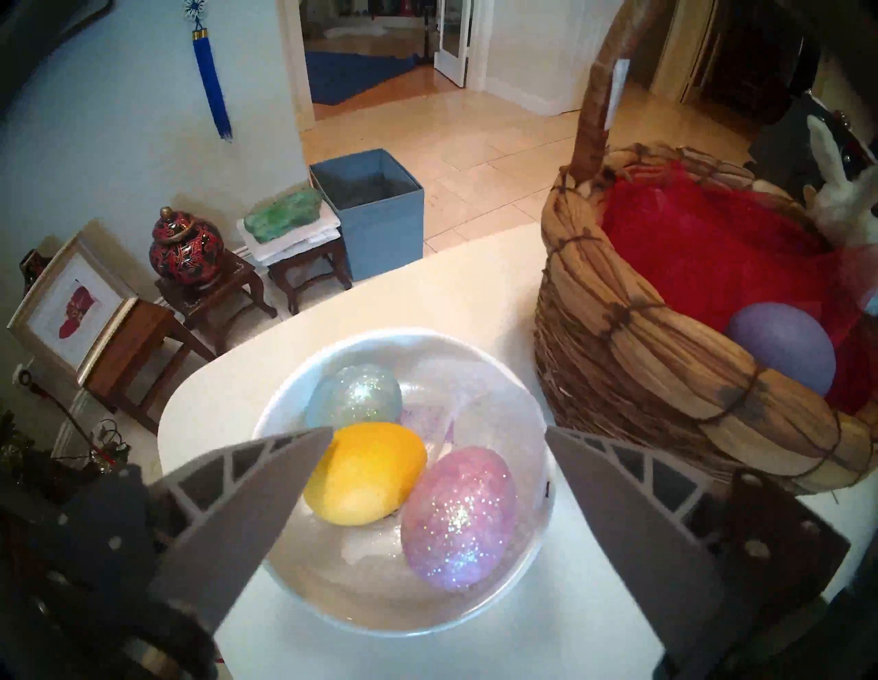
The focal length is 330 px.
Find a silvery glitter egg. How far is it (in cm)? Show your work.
Pixel: (354, 397)
Edge pixels: (309, 399), (401, 390)
Apparent size = sqrt((401 - 309)^2 + (399 - 390)^2) = 92 px
Actual size ≈ 4.6 cm
Depth = focal length * actual size / apparent size = 330 * 4.6 / 92 = 16.5 cm
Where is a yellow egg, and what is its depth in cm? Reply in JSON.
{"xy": [365, 472], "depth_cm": 13.3}
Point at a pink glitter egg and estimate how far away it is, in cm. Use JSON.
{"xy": [459, 517], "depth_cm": 12.0}
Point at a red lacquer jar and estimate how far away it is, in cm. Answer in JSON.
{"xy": [187, 247], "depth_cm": 81.4}
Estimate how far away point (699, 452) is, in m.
0.11
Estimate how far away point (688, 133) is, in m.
2.75
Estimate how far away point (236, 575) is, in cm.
6.2
